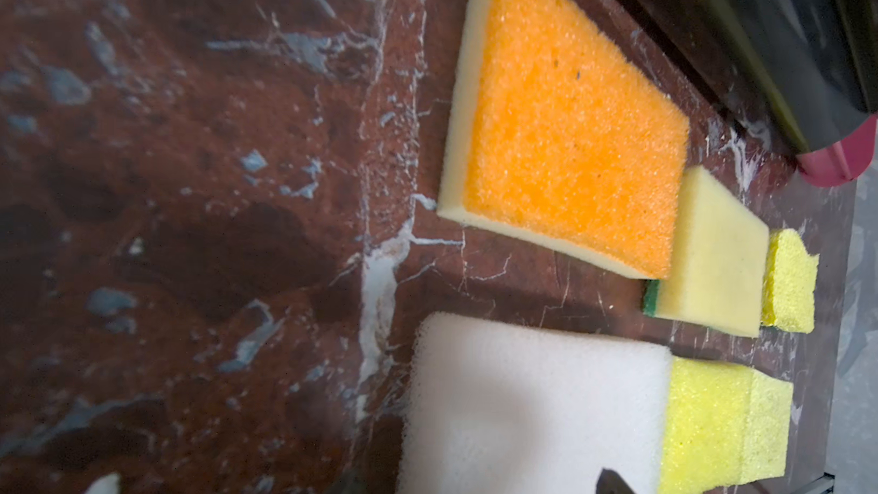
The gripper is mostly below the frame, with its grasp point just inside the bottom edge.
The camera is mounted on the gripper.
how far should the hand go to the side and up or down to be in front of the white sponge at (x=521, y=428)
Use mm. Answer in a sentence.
Lining up the fingers on the white sponge at (x=521, y=428) means moving them 14 millimetres to the right and 2 millimetres up.
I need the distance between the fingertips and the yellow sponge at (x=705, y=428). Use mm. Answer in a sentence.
The distance from the fingertips to the yellow sponge at (x=705, y=428) is 172 millimetres.
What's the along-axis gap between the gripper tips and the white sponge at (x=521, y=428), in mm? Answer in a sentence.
The gripper's remaining advance to be level with the white sponge at (x=521, y=428) is 18 millimetres.
